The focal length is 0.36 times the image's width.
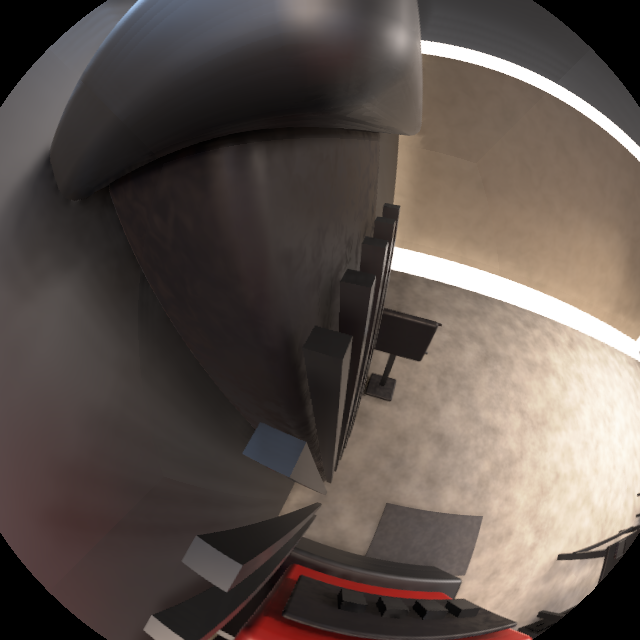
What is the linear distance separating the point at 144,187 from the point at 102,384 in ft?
0.948

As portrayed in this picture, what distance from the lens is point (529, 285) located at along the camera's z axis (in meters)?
3.565

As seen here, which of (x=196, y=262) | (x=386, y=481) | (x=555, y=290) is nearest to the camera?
(x=196, y=262)

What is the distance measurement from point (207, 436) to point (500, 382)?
3186 millimetres

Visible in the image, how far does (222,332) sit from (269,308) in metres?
0.085

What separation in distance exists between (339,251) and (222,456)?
2.196 feet

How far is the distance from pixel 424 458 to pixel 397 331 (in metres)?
1.338

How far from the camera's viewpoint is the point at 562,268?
2872mm

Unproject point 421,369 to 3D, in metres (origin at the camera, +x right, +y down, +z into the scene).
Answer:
(1.204, 0.587, 2.526)

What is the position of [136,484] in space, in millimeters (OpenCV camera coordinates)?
(-373, 335, 278)

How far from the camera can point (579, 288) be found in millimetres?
2814

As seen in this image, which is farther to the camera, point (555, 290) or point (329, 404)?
point (555, 290)

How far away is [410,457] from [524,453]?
149.1cm

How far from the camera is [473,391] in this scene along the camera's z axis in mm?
2243

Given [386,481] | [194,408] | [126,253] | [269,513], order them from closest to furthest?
[126,253] < [194,408] < [269,513] < [386,481]

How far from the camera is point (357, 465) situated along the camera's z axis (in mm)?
1839

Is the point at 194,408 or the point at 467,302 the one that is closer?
the point at 194,408

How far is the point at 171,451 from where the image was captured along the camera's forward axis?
1.252 ft

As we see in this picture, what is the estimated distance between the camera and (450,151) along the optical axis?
9.011 ft

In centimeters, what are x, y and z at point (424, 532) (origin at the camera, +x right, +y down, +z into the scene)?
(92.3, 187.6, 127.7)

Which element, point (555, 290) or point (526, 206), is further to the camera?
point (555, 290)

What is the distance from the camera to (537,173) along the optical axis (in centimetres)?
213.4

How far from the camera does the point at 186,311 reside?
250mm
